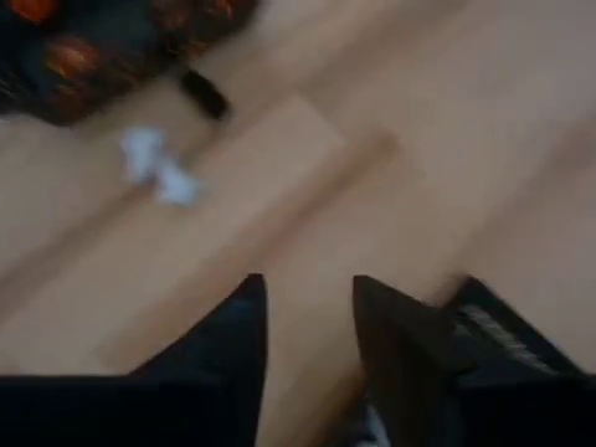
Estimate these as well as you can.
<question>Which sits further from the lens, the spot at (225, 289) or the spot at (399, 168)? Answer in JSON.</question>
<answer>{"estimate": "spot at (399, 168)"}</answer>
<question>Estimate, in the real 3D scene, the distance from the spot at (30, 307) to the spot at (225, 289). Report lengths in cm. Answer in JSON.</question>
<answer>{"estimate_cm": 9.6}</answer>
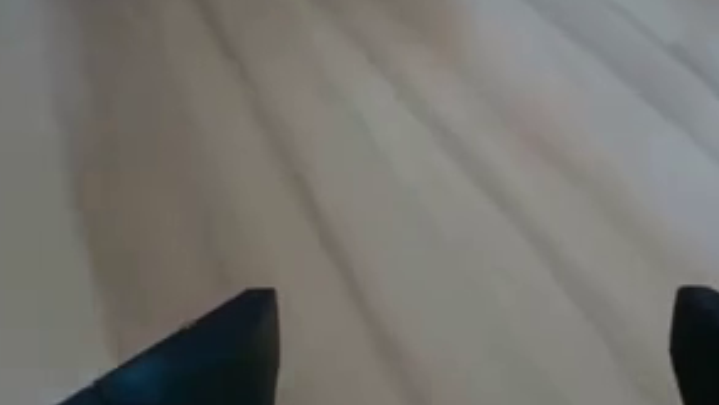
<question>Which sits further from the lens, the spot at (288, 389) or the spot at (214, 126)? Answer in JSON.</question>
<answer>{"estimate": "spot at (214, 126)"}</answer>
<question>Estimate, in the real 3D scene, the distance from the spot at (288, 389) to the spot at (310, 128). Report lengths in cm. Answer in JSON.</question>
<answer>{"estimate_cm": 8.3}</answer>
